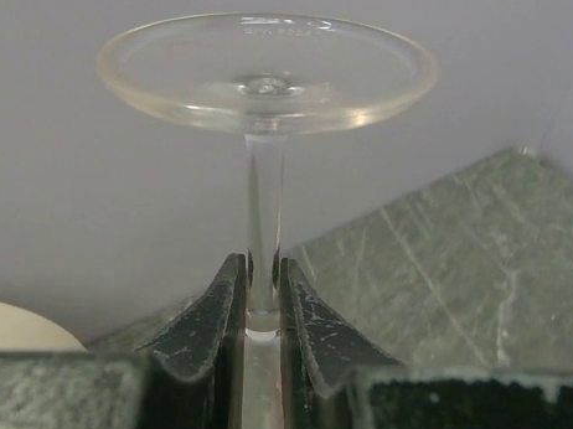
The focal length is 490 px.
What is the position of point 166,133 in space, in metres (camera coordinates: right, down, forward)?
(-0.112, -0.076, 0.449)

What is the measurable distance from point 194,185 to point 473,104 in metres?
0.45

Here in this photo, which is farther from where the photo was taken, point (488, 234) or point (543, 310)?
point (488, 234)

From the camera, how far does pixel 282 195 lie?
23.98 inches

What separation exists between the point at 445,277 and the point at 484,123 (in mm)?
275

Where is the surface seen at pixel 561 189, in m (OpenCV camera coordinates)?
(0.460, -0.043, 0.822)

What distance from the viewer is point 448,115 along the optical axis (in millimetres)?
711

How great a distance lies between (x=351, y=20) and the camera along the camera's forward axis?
1.611 ft

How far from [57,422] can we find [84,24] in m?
0.37

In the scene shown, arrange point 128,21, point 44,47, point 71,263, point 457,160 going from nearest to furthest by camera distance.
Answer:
1. point 44,47
2. point 128,21
3. point 71,263
4. point 457,160

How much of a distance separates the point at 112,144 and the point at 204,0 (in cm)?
14.5

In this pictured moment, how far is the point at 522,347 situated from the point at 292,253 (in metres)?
0.32

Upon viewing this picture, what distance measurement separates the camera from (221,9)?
1.312ft

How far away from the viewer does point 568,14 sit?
708mm

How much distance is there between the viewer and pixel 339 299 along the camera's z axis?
637mm

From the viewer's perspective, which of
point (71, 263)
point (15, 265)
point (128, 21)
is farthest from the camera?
point (71, 263)

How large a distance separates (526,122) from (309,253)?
483mm

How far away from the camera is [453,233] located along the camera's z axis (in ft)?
2.41

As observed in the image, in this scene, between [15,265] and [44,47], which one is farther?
[15,265]

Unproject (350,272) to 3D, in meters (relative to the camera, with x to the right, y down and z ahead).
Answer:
(0.087, 0.079, 0.670)

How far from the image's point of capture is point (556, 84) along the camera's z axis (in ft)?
2.73

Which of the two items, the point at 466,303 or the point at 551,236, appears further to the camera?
the point at 551,236

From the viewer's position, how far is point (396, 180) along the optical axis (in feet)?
2.44
